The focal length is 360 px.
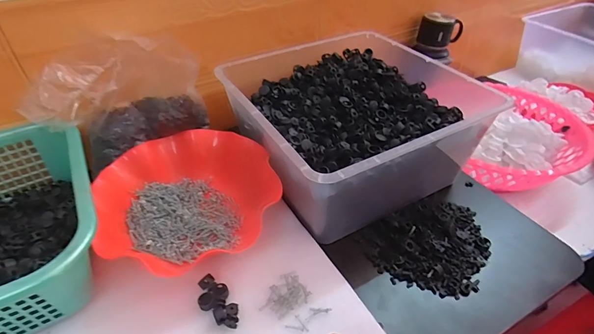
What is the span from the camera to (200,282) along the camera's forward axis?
0.397 meters

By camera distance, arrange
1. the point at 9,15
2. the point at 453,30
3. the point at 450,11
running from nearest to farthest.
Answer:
the point at 9,15 → the point at 453,30 → the point at 450,11

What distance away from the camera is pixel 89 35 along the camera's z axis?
47.2 cm

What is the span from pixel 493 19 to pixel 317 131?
66.7 centimetres

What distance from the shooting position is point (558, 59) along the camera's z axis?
0.934 m

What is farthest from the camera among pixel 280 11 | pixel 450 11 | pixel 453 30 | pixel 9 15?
pixel 450 11

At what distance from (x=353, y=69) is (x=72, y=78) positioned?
408mm

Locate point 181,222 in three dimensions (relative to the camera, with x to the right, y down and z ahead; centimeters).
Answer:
(-14.7, 7.0, 45.6)

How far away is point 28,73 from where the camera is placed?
1.535 ft

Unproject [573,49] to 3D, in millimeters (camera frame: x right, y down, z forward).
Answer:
(669, -283, 865)

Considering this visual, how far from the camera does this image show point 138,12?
485 millimetres

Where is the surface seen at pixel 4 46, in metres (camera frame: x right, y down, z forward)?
(-0.359, -0.148, 0.438)

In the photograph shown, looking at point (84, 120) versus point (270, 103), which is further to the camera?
point (270, 103)

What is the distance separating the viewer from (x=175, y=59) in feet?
1.448

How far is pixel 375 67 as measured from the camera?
0.589 meters

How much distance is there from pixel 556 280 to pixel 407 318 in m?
0.186

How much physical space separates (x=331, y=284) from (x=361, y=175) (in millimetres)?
125

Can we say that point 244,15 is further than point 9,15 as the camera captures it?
Yes

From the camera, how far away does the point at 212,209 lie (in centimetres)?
47.6

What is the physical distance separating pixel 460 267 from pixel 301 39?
0.455 meters

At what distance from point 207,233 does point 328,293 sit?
166 millimetres

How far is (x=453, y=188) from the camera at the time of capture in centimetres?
52.8

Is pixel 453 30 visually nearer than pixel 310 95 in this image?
No
